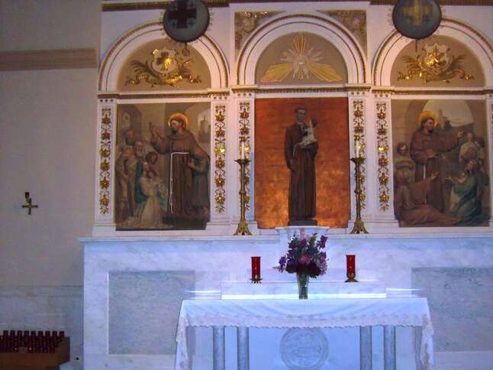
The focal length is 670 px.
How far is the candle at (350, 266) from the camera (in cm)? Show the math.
Endpoints: (350, 254), (351, 274)
Actual span ≈ 20.9 cm
Span in the image = √((351 − 350)² + (274 − 254)²) = 20 px
Depth = focal length × actual span / span in the image = 670 × 20.9 / 20 = 700.1 cm
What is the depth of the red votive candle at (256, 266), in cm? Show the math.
Endpoints: (255, 256), (256, 280)
Actual span ≈ 25.6 cm
Span in the image = √((256 − 255)² + (280 − 256)²) = 24 px
Depth = focal length × actual span / span in the image = 670 × 25.6 / 24 = 714.7 cm
